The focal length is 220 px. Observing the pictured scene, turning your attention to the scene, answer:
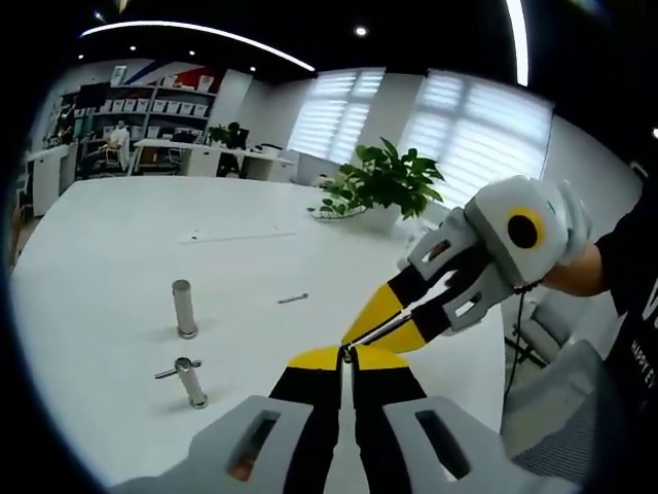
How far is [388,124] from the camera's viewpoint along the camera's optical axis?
261.4cm

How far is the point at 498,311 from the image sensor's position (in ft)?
1.75

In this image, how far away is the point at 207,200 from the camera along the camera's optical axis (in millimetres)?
556

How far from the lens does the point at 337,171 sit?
5.965 feet

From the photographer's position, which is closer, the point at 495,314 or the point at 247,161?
the point at 495,314

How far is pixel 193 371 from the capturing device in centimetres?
11.0

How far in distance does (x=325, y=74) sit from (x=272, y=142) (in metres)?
1.98

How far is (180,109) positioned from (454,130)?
17.114 feet

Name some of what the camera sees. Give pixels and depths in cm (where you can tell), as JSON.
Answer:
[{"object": "thin silver metal cotter pin", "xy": [350, 352]}, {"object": "spare cotter pin", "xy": [292, 300], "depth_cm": 31.3}]

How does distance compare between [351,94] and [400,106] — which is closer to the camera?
[400,106]

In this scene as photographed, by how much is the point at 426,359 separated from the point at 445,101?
2.97 meters

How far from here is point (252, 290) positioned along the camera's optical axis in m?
0.30

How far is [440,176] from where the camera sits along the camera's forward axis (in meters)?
0.74

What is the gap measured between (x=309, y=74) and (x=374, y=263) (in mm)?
5060

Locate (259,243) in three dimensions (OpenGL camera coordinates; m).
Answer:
(-0.172, 0.014, -0.434)

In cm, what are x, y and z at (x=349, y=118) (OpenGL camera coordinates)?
(12.3, 217.2, -313.4)

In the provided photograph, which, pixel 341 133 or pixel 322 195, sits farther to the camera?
pixel 341 133

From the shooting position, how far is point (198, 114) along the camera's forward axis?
11.139 feet
